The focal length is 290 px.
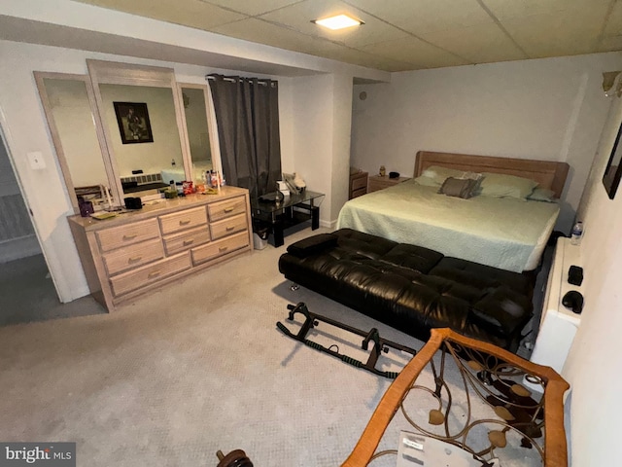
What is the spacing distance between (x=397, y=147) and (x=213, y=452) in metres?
4.57

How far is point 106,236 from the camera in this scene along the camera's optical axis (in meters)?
2.29

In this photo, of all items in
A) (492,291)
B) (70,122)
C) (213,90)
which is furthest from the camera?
(213,90)

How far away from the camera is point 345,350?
6.61ft

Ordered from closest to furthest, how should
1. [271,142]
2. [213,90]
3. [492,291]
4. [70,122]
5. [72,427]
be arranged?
[72,427] < [492,291] < [70,122] < [213,90] < [271,142]

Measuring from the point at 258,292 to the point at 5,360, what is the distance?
176cm

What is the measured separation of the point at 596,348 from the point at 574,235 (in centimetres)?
178

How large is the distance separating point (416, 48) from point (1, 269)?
16.4ft

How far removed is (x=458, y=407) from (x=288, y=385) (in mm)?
967

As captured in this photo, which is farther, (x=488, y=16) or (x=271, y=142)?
(x=271, y=142)

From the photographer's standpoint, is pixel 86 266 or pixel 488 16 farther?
pixel 86 266

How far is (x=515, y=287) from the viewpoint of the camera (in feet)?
6.65

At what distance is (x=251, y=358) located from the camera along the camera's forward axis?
1.94 m

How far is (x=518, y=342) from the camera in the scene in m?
1.78

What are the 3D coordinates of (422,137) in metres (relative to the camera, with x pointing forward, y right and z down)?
(4.47, 1.72, -1.48)

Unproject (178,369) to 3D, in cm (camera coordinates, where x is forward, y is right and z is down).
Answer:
(187, -86, 87)

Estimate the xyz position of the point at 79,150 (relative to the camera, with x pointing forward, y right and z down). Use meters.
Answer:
(2.43, -1.94, -0.70)

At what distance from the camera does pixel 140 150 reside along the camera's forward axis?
9.16 feet

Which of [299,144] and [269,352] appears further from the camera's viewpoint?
[299,144]

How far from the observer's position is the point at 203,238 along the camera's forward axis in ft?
9.77

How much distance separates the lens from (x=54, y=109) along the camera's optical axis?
2.26 m

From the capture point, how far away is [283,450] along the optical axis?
1.41 meters

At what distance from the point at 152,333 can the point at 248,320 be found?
2.33ft
